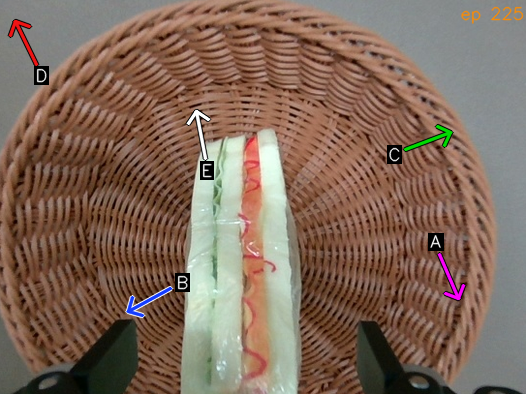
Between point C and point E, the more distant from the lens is point E.
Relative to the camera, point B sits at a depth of 0.270 metres.
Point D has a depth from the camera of 0.256 metres.
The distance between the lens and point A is 0.214 metres.
